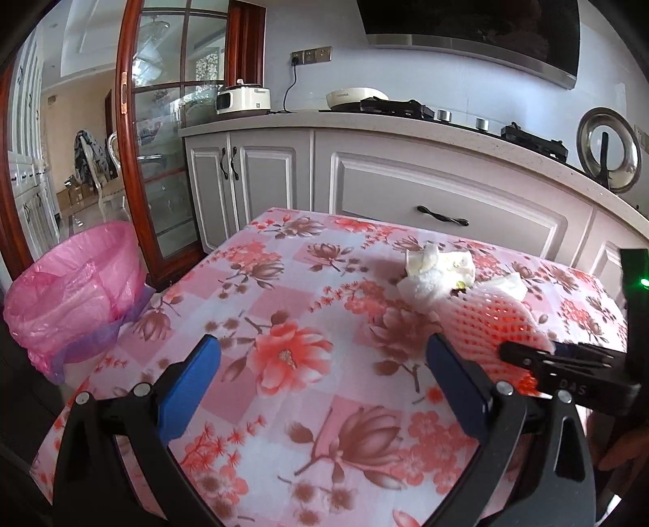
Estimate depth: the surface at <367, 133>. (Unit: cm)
Approximately 53cm.

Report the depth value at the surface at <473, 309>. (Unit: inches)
Maybe 8in.

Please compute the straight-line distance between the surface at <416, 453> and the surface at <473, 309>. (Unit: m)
About 0.13m, straight-line.

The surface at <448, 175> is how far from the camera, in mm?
It's 477mm away.

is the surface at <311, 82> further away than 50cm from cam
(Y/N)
Y.

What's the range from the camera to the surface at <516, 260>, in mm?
Roughly 357mm.

